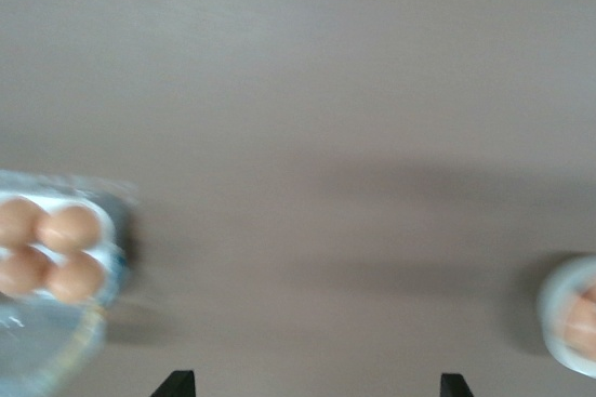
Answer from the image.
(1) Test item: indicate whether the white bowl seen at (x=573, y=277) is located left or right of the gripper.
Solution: Right
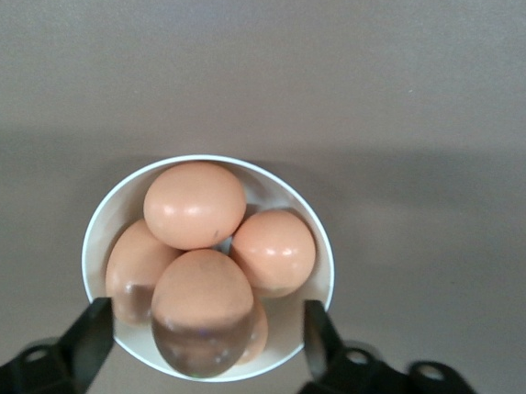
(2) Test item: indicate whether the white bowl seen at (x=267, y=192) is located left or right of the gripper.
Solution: Right
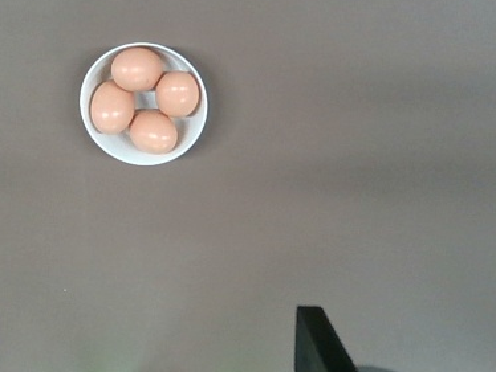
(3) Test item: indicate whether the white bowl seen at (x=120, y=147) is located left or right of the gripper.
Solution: Left
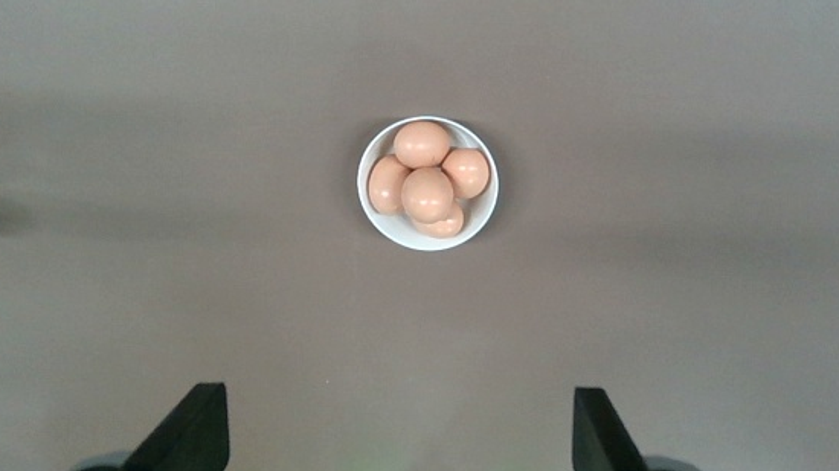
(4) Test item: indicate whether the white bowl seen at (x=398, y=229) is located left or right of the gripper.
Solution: Left
